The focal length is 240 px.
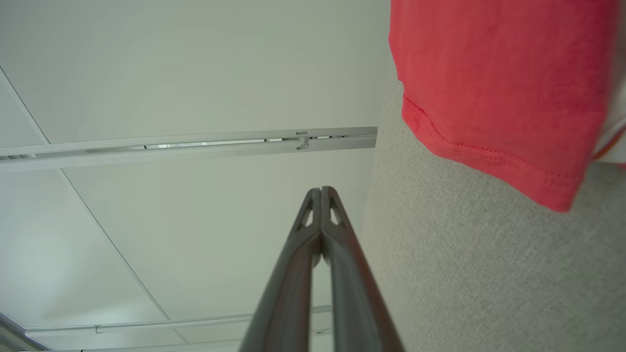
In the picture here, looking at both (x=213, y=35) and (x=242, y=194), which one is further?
(x=242, y=194)

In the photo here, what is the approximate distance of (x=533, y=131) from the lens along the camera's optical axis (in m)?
0.098

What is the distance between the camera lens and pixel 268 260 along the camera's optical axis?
106.3cm

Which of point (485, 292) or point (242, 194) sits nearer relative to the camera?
point (485, 292)

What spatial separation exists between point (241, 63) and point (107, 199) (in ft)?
2.246

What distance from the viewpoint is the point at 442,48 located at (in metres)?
0.132

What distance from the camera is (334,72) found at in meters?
0.655

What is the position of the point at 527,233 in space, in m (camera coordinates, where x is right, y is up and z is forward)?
(0.133, -0.036, 0.144)

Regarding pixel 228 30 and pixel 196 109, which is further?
pixel 196 109

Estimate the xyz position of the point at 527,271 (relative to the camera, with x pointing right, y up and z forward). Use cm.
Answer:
(13.4, -5.9, 14.5)

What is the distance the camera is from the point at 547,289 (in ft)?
0.441

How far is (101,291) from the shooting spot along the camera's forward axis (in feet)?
3.466

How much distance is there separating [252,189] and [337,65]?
486mm

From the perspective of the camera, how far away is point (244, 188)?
841 mm

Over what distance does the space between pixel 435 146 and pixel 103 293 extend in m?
1.485

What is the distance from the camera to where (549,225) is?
132mm

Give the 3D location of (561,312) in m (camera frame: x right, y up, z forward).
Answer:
(0.139, -0.076, 0.126)

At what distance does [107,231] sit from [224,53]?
32.58 inches

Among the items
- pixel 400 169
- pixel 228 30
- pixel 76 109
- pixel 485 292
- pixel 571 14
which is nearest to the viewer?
pixel 571 14

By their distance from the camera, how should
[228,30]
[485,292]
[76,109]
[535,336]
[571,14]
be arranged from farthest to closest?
[76,109] → [228,30] → [485,292] → [535,336] → [571,14]

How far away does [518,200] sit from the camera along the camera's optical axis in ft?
0.493

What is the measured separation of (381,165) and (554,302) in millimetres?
281

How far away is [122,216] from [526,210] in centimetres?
111.5
